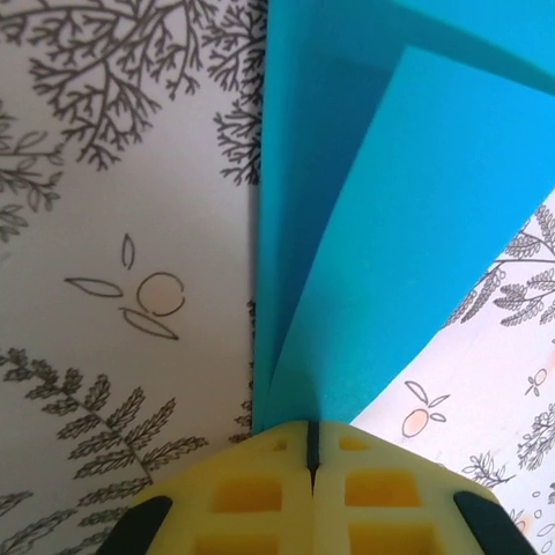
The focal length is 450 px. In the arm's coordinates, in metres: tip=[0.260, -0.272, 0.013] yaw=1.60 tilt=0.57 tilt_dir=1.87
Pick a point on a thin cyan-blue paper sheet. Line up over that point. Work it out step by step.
Thin cyan-blue paper sheet: pixel (423, 120)
Where the gripper would land: (307, 438)
Error right in the image ≈ 0.022 m
Error up in the image ≈ 0.063 m
Image right, in the arm's axes = (cos(yaw), sin(yaw)) = (cos(1.60), sin(1.60)) = (-0.029, 1.000)
Image up, in the arm's axes = (-sin(yaw), cos(yaw)) = (-1.000, -0.029)
Move = error right × image right + error up × image up = 0.022 × (-0.029, 1.000) + 0.063 × (-1.000, -0.029) = (-0.064, 0.020) m
New position = tip + move = (0.260, -0.272) + (-0.064, 0.020) = (0.196, -0.252) m
Length of the move = √((-0.064)² + 0.020²) = 0.067 m
Lined up before moving (within 0.02 m)? 0.067 ≥ 0.02, so no
